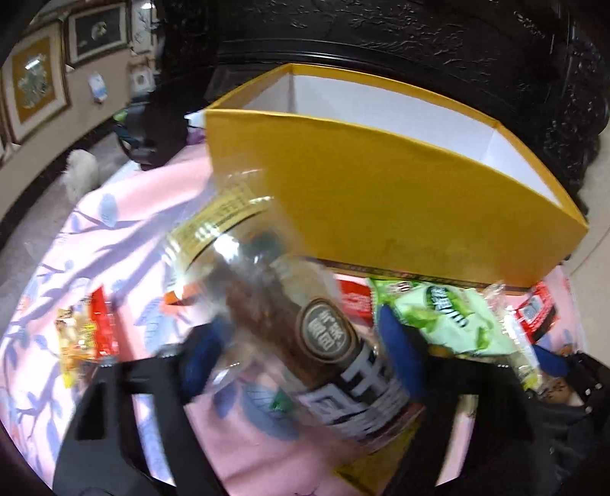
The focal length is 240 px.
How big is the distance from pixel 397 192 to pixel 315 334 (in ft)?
0.274

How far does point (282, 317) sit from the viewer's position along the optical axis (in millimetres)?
81

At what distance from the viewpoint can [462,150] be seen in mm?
277

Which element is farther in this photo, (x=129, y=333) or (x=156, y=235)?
(x=156, y=235)

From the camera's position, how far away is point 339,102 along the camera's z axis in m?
0.274

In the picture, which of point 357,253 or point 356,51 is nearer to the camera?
point 357,253

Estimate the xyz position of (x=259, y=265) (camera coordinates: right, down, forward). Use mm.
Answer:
(-17, 8, 84)

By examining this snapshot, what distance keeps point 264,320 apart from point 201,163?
0.228 metres

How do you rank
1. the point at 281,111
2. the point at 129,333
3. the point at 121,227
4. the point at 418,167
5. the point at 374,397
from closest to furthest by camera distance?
the point at 374,397, the point at 418,167, the point at 129,333, the point at 121,227, the point at 281,111

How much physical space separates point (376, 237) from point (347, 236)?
19mm

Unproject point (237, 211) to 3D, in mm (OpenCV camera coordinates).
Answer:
(-26, -12, 86)

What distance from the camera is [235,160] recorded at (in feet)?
0.391

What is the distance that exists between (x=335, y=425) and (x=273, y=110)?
26.6 cm

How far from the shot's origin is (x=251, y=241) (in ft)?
0.276

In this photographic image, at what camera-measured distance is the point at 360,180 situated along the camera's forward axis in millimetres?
115

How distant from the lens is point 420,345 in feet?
0.252

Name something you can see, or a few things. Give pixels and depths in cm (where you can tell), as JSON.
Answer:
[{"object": "open yellow box", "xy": [381, 183], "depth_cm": 11.4}, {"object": "green pea packet", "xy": [450, 316]}, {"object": "dark label", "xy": [305, 324], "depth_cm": 8.1}]

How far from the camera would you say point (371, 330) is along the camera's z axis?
0.145 meters
